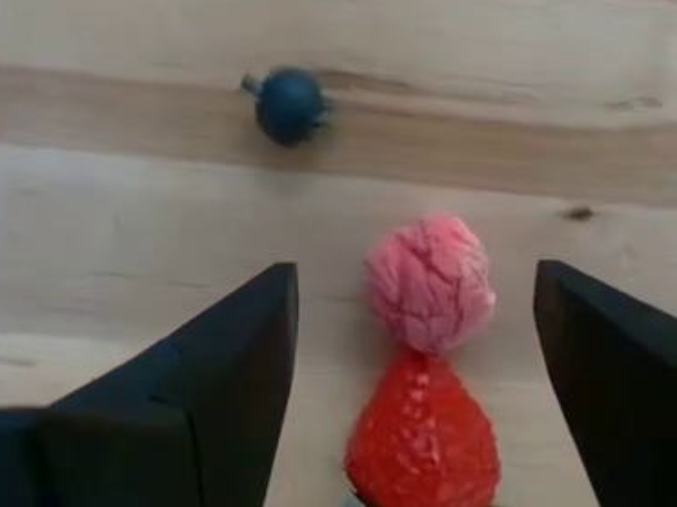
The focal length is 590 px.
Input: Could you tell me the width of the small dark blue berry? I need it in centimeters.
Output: 1.4 cm
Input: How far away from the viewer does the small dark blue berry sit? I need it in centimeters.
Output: 12.0 cm
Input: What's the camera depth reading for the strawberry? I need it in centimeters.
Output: 11.5 cm
